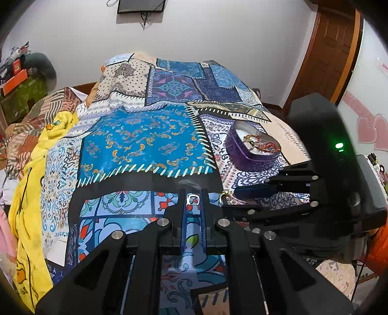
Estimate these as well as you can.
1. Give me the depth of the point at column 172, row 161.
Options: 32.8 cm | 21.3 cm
21.3 cm
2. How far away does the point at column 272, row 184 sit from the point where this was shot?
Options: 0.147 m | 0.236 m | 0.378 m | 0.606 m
0.147 m
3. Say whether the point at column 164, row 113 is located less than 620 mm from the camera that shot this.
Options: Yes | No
Yes
